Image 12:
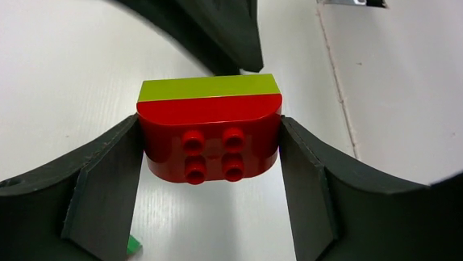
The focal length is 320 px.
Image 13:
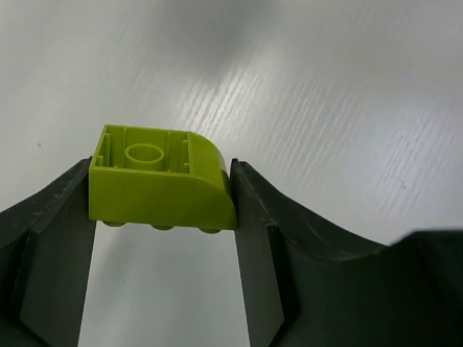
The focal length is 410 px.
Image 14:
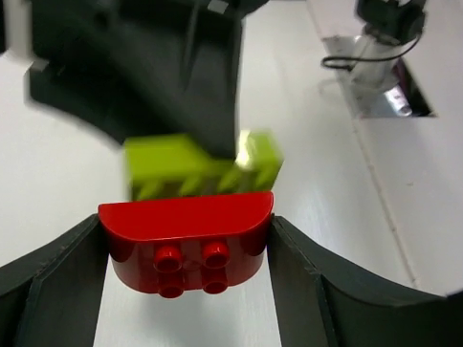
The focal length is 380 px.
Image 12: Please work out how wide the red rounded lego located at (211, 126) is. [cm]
I'd put it at 3.6 centimeters.
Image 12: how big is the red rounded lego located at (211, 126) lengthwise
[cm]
It's 5.6 centimeters long.
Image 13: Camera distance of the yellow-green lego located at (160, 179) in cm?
Looks like 12.3 centimeters.
